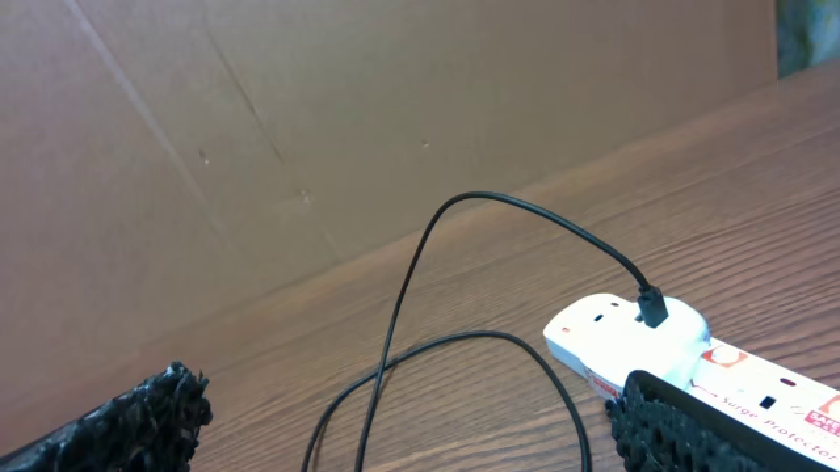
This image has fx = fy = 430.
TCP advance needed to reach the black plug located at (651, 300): 5 in
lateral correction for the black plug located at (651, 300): right
